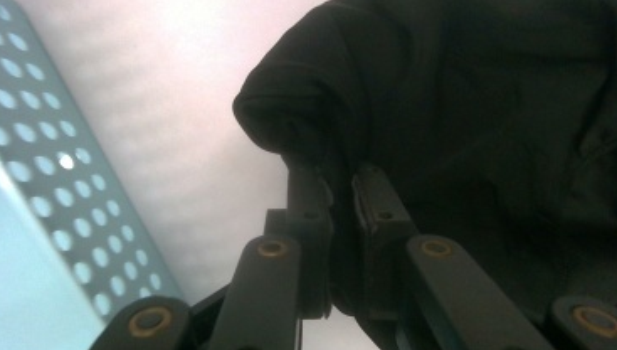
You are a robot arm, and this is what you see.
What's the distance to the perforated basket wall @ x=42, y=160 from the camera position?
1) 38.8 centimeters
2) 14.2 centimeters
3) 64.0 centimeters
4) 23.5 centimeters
2
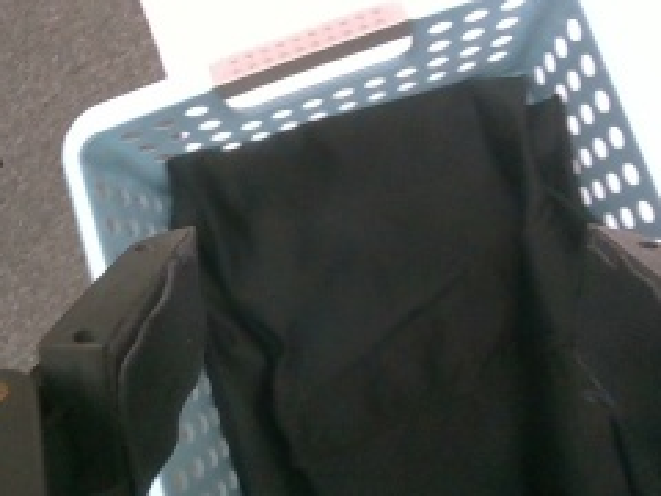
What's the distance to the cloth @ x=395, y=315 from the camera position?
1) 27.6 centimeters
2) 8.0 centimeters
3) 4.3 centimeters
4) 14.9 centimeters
1
